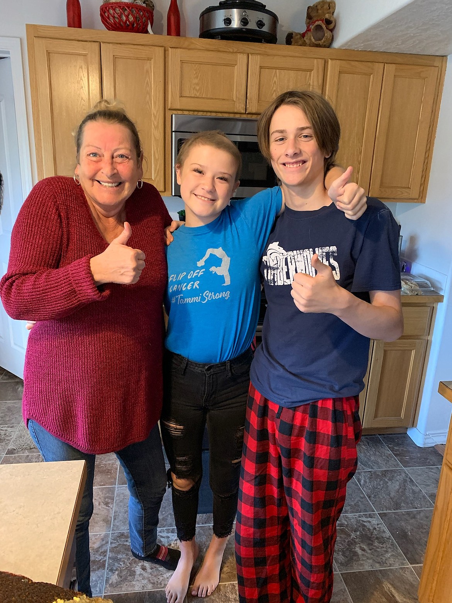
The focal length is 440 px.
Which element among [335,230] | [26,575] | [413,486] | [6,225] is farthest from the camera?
[6,225]

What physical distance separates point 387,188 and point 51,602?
2.62 meters

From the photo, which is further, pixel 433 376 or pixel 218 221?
pixel 433 376

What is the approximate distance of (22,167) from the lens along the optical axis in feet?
8.93

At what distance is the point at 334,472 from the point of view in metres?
1.19

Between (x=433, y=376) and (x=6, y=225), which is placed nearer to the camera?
(x=433, y=376)

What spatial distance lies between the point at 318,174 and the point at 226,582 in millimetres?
1476

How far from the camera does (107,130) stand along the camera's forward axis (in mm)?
1099

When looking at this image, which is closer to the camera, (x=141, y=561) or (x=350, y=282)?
(x=350, y=282)

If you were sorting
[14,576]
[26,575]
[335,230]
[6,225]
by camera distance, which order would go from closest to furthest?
[14,576]
[26,575]
[335,230]
[6,225]

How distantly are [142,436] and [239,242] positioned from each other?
0.61 meters

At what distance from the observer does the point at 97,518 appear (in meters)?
1.93

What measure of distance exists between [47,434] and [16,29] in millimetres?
2394

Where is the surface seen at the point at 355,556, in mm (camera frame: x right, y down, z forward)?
(518, 1019, 1773)

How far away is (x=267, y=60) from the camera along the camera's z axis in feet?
7.73

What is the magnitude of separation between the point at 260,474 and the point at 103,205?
870 millimetres

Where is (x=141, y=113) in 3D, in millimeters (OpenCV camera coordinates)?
(-449, -1001, 2357)

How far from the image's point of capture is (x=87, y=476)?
4.07ft

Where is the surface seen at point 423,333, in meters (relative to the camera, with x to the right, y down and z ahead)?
(1.10, 0.18, 2.47)

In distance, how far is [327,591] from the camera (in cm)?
131

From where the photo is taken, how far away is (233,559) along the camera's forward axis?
68.4 inches

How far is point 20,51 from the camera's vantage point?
250 cm

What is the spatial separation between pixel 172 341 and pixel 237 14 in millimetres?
1823
